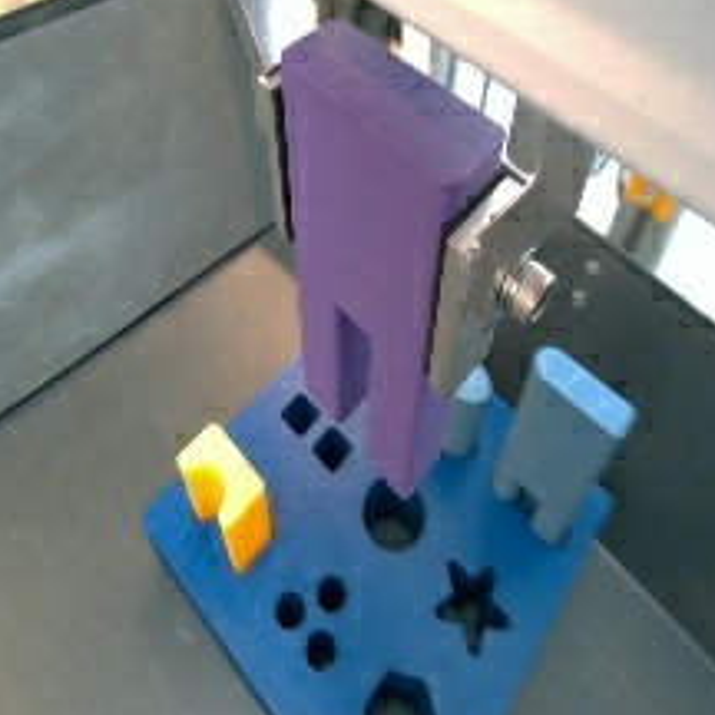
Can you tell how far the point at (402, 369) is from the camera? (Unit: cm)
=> It's 14.4 cm away.
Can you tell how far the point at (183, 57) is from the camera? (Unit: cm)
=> It's 51.2 cm away.
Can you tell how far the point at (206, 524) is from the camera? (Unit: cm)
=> It's 33.7 cm away.
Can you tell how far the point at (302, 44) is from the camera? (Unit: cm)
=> It's 12.5 cm away.
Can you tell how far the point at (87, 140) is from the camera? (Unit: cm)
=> It's 46.6 cm away.
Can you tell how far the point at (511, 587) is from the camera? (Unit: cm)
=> It's 32.4 cm away.
